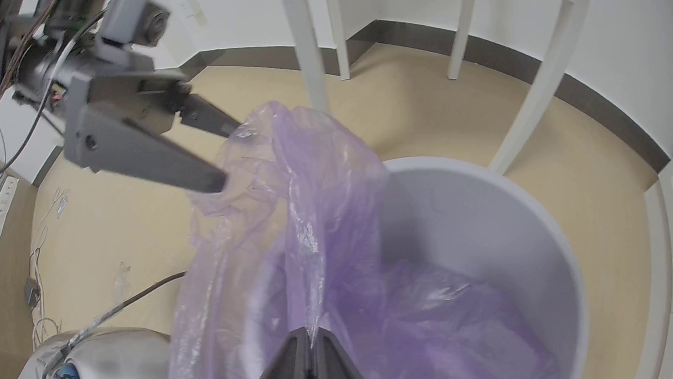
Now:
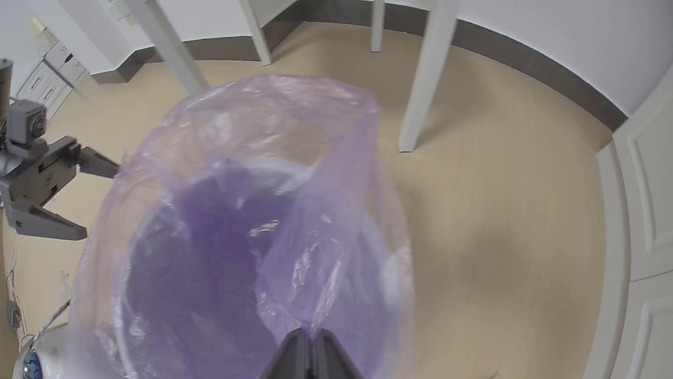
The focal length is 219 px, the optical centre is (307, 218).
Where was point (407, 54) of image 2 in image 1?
[480, 85]
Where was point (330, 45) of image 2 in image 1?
[407, 68]
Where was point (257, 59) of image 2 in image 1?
[337, 72]
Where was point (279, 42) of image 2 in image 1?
[355, 59]
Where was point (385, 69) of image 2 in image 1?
[464, 97]
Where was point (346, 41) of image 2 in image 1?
[422, 66]
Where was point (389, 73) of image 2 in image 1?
[468, 102]
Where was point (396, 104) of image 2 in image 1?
[479, 132]
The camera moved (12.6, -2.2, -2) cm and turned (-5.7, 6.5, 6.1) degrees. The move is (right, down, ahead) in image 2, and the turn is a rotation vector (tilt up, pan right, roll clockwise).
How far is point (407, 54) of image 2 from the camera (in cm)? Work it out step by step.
In image 1: (480, 85)
Lens distortion: too large to triangulate
Depth by eye ≈ 50.4 cm
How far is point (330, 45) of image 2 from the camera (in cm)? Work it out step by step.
In image 1: (407, 68)
Lens distortion: too large to triangulate
Depth by eye ≈ 56.6 cm
